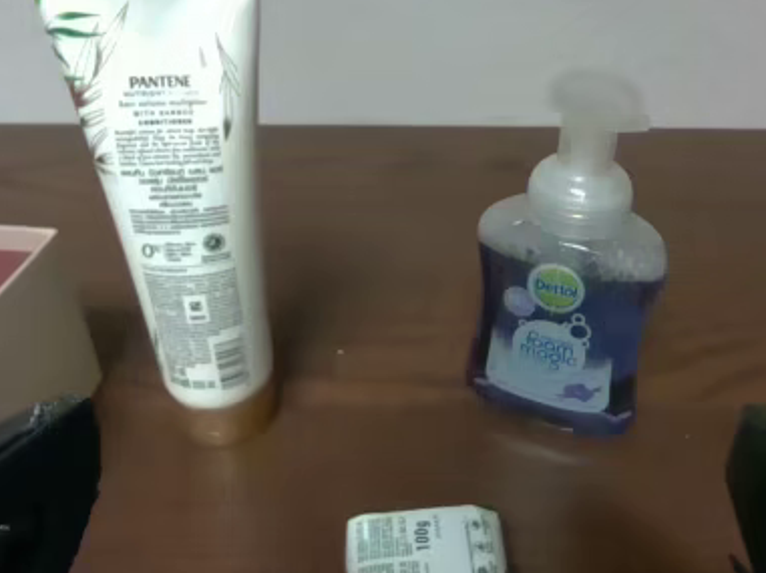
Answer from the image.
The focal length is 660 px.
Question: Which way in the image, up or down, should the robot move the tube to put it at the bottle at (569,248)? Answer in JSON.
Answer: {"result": "down"}

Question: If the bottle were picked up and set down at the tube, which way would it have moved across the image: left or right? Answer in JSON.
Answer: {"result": "left"}

